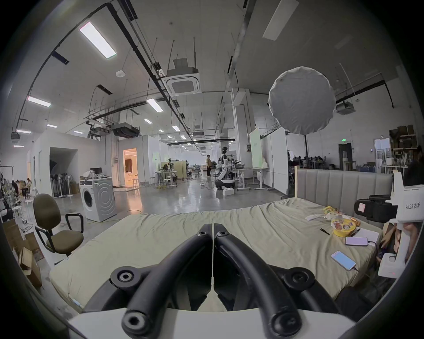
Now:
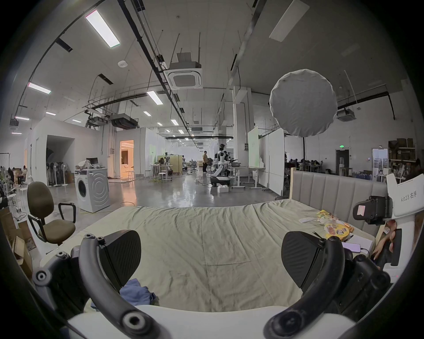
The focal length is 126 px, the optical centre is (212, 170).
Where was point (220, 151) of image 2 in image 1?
[223, 154]
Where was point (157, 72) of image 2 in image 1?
[155, 80]
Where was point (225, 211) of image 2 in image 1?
[232, 214]
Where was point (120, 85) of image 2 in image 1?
[119, 94]
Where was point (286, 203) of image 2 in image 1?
[292, 201]
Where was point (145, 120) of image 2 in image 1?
[146, 127]
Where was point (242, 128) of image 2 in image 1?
[243, 129]
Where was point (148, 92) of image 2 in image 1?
[148, 100]
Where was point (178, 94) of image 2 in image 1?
[177, 100]
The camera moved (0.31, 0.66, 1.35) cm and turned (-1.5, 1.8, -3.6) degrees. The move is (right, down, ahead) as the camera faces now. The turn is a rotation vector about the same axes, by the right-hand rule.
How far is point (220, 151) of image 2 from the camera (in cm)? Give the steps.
In image 1: (223, 154)
Lens distortion: small
Corrected for the turn = (223, 154) rotated by (1.5, -1.8, 3.6) degrees = (220, 151)
Disparity in x = 220 − 220 = 0 px, too small to triangulate
Depth by eye ≈ 454.7 cm
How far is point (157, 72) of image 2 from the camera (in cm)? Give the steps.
In image 1: (155, 80)
Lens distortion: too large to triangulate
Depth by eye ≈ 268.5 cm
